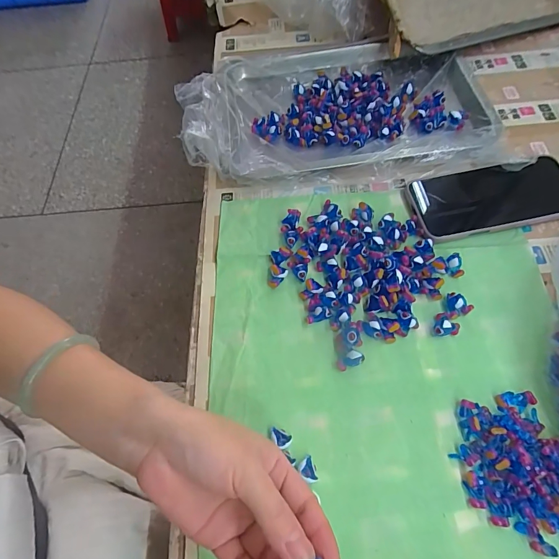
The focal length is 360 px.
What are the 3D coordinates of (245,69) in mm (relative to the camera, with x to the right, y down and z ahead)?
(-45, -277, 475)

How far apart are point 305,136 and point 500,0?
1.221 ft

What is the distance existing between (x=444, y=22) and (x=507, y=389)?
18.23 inches

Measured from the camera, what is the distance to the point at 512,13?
50.8 centimetres

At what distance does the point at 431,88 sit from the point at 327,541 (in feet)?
1.600

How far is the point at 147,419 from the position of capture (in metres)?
0.210

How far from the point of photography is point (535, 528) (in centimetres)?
24.3

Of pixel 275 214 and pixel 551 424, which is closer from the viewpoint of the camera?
pixel 551 424

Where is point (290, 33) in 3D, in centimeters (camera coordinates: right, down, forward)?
(1.6, -36.1, 53.0)

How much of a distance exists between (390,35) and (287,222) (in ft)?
0.976

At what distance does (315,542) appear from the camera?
19.5 cm

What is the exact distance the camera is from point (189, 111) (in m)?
0.393

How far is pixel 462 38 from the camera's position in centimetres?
46.3

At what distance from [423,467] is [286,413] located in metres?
0.109

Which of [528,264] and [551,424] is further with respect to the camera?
[528,264]

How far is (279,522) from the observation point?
0.189 meters

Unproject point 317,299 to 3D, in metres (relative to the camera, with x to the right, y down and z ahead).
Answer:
(0.035, 0.018, 0.326)

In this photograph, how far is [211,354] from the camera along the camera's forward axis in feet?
1.037

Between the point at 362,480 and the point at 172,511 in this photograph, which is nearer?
the point at 172,511

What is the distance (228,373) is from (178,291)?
3.136 feet

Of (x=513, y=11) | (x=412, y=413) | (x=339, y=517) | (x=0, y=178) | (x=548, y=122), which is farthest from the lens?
(x=0, y=178)

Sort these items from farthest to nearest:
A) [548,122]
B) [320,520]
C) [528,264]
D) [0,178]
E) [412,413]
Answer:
[0,178], [548,122], [528,264], [412,413], [320,520]

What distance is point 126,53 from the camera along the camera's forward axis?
206.5 centimetres
